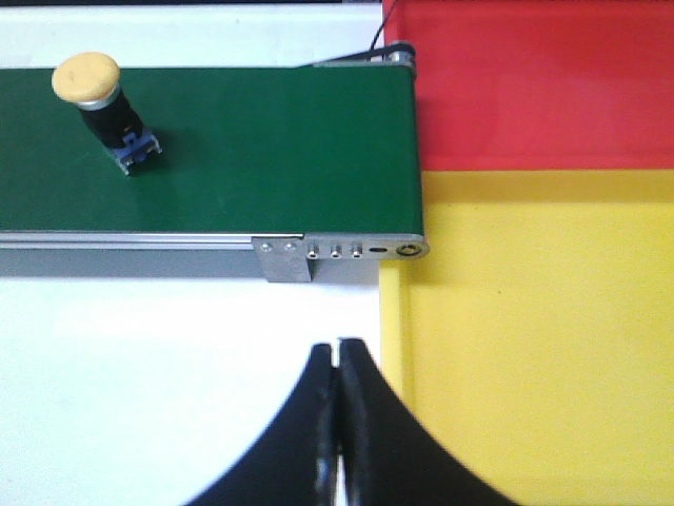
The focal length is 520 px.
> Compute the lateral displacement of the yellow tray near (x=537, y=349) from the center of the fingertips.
Right: 13.5 centimeters.
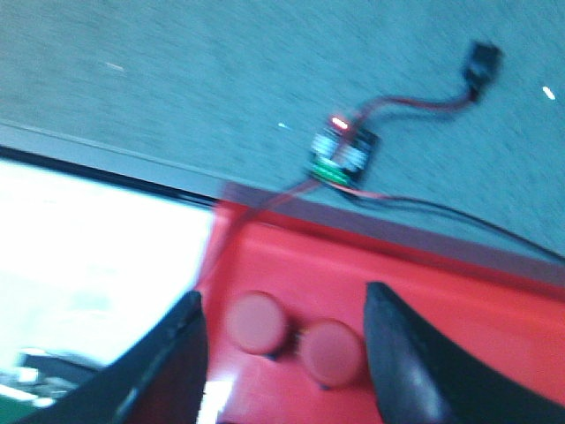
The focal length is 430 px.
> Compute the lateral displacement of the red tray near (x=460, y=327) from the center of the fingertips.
Right: 13.5 centimeters.
